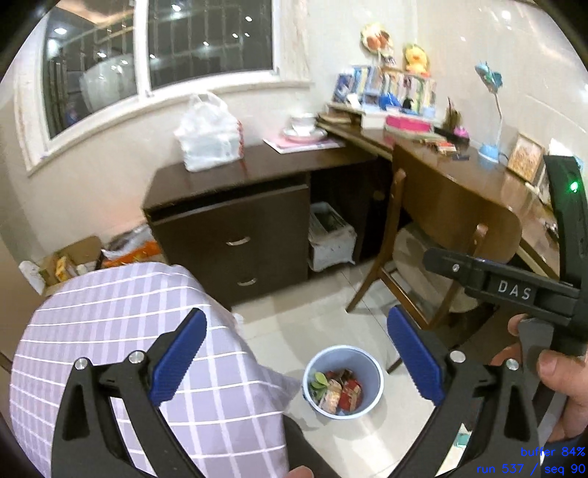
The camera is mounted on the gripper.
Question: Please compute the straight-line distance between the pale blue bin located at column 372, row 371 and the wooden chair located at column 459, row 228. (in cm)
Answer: 51.4

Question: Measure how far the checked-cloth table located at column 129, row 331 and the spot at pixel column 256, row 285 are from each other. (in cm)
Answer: 79.9

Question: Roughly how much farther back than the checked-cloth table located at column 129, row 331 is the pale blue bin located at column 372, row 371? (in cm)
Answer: 39.5

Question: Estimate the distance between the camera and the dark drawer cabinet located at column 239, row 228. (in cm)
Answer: 78.3

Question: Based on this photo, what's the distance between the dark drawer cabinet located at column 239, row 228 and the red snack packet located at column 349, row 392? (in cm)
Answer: 71.8

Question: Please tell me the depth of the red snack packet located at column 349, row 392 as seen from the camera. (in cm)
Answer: 67.9

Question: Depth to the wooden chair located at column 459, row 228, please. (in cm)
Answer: 42.2

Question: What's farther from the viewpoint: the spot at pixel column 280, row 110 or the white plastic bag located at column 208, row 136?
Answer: spot at pixel column 280, row 110

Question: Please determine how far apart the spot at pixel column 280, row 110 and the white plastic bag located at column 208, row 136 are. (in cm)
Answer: 43.3

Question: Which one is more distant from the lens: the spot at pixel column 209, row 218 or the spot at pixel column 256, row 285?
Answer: spot at pixel column 256, row 285

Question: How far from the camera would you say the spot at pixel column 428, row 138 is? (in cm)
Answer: 75.7

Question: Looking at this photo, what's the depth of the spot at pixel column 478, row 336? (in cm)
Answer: 54.5

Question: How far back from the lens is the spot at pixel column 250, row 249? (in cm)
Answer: 87.1

